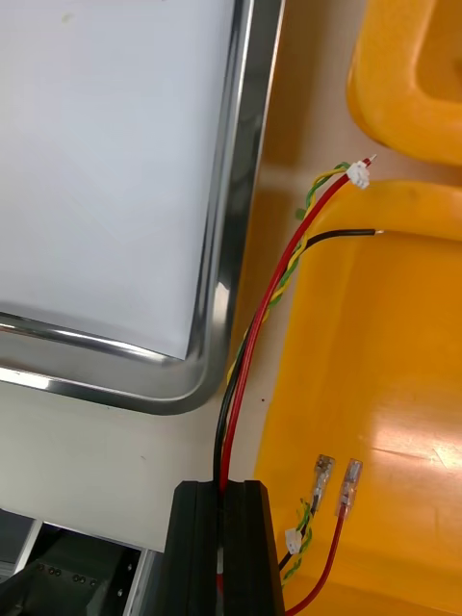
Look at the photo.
the spot at 194,155 depth value: 175 mm
distance from camera to the spot at 101,550: 555 mm
the spot at 158,202 distance to camera: 187 mm
